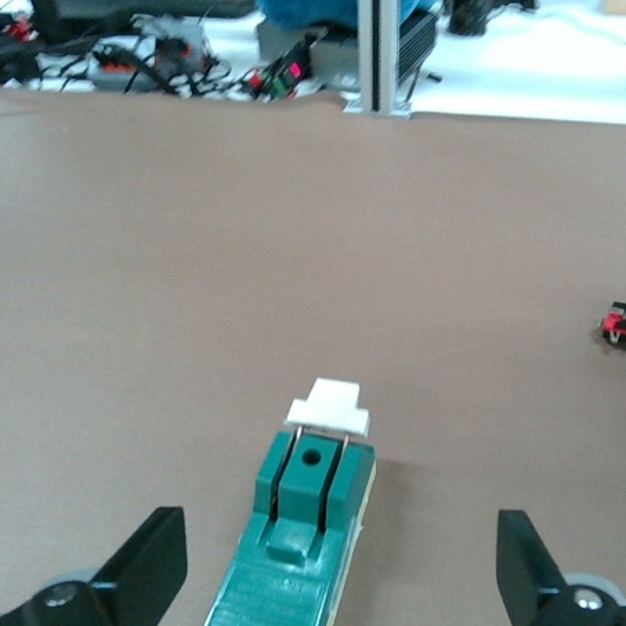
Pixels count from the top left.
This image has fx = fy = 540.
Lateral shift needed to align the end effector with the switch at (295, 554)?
left: 0.9 inches
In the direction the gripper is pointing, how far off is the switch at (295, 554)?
1.9 inches
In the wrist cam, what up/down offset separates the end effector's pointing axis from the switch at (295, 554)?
down: 1.2 inches
